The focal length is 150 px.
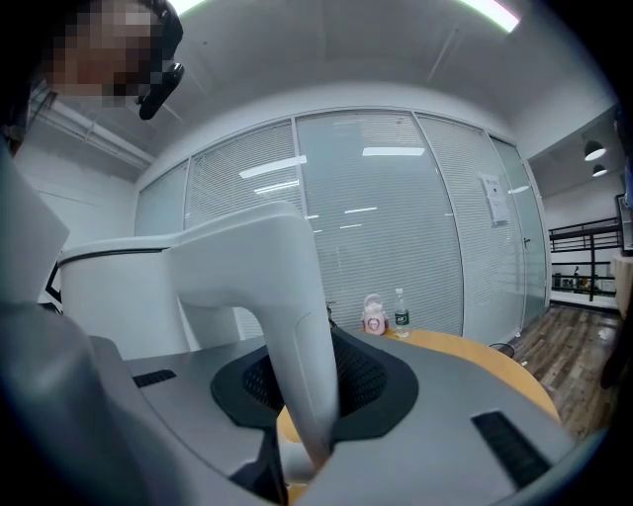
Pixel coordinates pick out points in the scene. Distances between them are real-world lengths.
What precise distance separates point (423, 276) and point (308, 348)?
3.424 ft

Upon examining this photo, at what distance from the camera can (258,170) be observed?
991 millimetres

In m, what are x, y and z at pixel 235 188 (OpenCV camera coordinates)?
(-0.618, -0.486, 0.993)

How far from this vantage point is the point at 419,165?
889 millimetres

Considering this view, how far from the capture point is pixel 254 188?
3.224 feet

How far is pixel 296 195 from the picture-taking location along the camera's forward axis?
958 mm

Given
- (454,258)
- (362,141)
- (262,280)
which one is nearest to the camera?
(262,280)

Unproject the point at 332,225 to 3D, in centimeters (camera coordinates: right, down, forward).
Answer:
(9.3, -16.8, 92.0)

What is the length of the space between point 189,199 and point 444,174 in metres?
2.10

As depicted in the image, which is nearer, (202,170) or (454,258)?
(454,258)

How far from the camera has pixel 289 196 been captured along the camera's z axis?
96.1 centimetres

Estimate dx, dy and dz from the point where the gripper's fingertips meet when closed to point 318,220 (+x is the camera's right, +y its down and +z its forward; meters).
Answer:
(0.013, -0.254, 0.823)

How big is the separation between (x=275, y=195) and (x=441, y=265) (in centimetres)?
122.3

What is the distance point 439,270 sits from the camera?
82.9 centimetres

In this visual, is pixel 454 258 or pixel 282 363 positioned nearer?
pixel 282 363

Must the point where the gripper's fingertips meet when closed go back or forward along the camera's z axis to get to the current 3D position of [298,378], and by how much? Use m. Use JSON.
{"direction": "back", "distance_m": 0.050}

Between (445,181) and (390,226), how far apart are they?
628 millimetres

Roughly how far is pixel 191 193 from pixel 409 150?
183.0cm

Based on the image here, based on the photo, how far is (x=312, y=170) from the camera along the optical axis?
959 millimetres

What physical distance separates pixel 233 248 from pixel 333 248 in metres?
0.86

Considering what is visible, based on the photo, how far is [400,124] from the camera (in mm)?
928

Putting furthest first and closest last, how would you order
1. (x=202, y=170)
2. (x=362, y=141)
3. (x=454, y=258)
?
(x=202, y=170), (x=362, y=141), (x=454, y=258)

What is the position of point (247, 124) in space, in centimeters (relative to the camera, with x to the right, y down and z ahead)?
(-63.1, -115.9, 102.3)

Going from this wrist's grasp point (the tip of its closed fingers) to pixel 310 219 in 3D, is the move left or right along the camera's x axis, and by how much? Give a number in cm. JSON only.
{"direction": "left", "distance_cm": 4.3}

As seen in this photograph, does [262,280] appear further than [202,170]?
No

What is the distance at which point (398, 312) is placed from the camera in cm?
58.3

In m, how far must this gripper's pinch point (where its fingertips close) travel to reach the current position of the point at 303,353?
0.05
